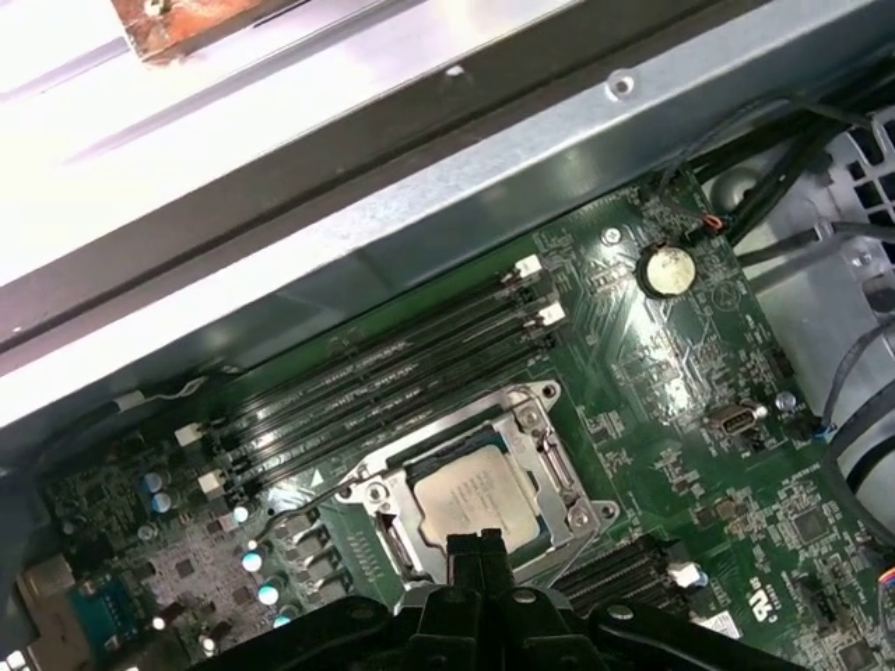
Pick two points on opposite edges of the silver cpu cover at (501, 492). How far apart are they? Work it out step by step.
Physical size: about 8.2 cm
Endpoints: (386, 550), (567, 459)
Size in pixels = sqrt((567 - 386)^2 + (550 - 459)^2) = 203 px
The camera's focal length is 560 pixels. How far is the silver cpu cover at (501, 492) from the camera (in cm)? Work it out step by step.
Depth = focal length * physical size / size in pixels = 560 * 8.2 / 203 = 22.6 cm
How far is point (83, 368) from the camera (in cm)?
8.2
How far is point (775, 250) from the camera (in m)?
0.25
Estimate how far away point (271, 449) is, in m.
0.23
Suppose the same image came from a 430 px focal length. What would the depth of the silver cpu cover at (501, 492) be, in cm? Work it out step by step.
Depth = focal length * physical size / size in pixels = 430 * 8.2 / 203 = 17.4 cm
